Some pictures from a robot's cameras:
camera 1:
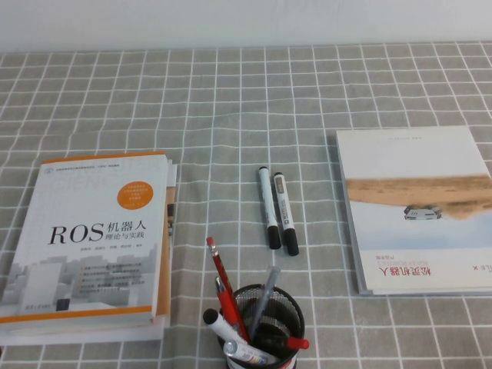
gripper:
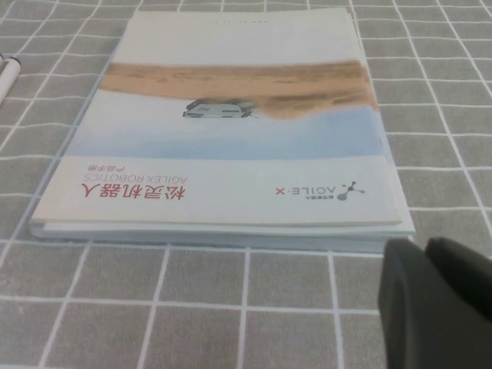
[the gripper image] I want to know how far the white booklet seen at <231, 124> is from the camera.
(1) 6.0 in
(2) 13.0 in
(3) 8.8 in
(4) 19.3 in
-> 2
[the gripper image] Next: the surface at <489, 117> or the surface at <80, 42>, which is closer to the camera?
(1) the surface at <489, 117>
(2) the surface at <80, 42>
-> 1
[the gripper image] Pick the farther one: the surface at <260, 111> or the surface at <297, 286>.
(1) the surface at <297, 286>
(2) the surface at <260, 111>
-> 2
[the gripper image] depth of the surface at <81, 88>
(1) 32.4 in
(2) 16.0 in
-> 2
